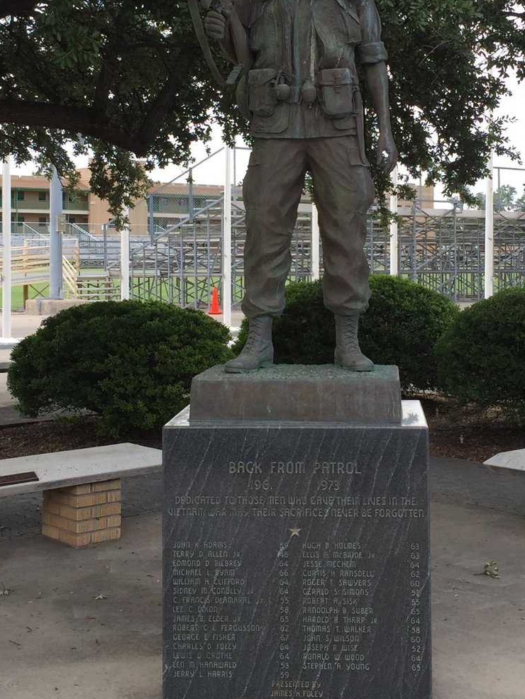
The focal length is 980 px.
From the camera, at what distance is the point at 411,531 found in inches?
162

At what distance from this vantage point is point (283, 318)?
11.4m

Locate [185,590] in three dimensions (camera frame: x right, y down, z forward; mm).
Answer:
(-318, 1001, 4190)

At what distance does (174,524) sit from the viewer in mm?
4192

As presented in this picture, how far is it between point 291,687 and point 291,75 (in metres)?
2.68

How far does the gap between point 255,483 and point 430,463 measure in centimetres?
550

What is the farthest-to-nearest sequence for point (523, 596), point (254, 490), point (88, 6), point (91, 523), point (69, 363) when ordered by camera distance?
point (69, 363), point (88, 6), point (91, 523), point (523, 596), point (254, 490)

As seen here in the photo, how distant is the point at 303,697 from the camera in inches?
164

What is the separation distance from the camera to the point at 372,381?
14.0 ft

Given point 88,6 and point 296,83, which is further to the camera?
point 88,6

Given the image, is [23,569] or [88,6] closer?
[23,569]

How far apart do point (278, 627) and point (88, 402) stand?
5.59 metres

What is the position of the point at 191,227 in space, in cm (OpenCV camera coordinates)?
(-224, -389, 3105)

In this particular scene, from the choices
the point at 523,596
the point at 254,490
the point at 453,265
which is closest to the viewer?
the point at 254,490

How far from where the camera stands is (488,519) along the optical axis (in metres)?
7.46

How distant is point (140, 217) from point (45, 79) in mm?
54960

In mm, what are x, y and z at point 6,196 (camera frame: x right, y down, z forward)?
(-4497, -2696, 17328)

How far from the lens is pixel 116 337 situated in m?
9.53

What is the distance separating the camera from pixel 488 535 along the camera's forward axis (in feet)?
23.0

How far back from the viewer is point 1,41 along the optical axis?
1044 centimetres

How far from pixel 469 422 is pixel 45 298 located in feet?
74.8

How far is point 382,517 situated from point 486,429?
22.0ft

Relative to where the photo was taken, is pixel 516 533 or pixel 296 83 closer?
pixel 296 83
